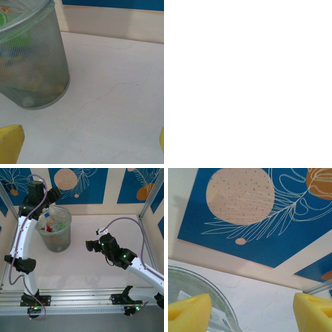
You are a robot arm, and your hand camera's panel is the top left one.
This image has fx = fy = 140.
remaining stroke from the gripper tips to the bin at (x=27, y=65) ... 20 centimetres
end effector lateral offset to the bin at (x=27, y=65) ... left by 13 centimetres
